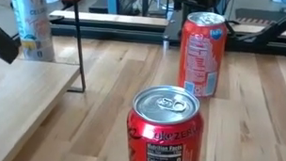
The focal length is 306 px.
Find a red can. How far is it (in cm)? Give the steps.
Position in the image: (165, 136)
Edges: (127, 143), (201, 138)
Apparent size = sqrt((201 - 127)^2 + (143 - 138)^2) = 74 px
Real size: about 6.1 cm
Depth = focal length * real size / apparent size = 306 * 6.1 / 74 = 25.2 cm
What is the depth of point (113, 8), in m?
1.74
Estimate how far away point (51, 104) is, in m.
0.40
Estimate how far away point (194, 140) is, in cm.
24.5
